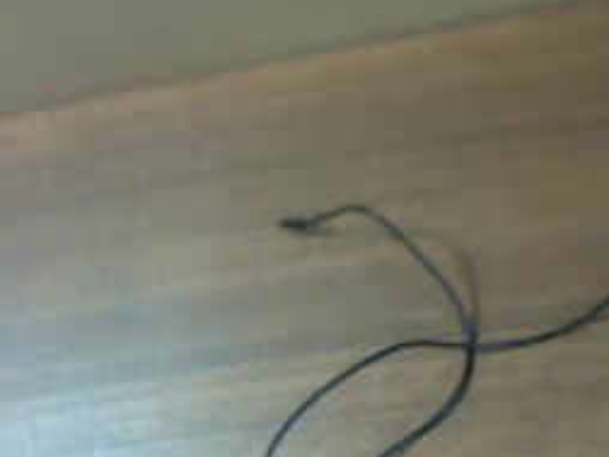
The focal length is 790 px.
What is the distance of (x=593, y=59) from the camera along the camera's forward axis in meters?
0.49

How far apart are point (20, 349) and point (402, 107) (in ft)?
0.96

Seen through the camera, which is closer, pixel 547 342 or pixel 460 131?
pixel 547 342

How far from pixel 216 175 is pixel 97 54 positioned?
5.12 inches

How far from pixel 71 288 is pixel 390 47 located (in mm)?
270

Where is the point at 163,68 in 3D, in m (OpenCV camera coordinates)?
(-0.099, -0.117, 0.613)

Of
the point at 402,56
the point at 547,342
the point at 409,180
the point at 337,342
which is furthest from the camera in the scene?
the point at 402,56

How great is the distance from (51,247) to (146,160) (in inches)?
3.38

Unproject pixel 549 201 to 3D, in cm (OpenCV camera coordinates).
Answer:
(14.9, -1.6, 45.7)

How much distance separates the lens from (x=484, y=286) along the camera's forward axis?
1.470 ft

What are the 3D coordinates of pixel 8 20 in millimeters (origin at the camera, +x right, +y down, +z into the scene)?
(-192, -139, 578)

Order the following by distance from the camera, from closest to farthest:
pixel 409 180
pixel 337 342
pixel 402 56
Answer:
pixel 337 342
pixel 409 180
pixel 402 56

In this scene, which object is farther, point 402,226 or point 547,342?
point 402,226

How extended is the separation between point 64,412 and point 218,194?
16.4cm

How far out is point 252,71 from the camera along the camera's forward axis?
59.6 cm

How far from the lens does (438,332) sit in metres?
0.45

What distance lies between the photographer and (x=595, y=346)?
0.41 meters

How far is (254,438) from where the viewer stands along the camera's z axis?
458 mm

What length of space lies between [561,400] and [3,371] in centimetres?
35.3

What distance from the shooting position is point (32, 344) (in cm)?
54.8

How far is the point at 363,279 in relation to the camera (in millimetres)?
481

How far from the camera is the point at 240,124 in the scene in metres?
0.58
